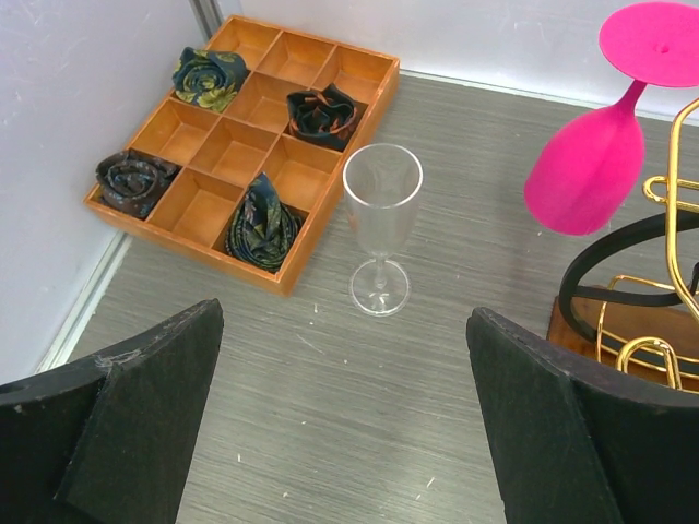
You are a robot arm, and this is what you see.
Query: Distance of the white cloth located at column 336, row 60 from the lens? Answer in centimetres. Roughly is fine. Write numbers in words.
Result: White cloth not visible.
Query: Say the depth of point column 448, row 485. Answer in centimetres. Roughly is fine. Write numbers in words.
Result: Thirty-nine centimetres.
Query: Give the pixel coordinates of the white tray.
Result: Not in view.
Query: Point to an orange compartmented tray.
Result: column 246, row 143
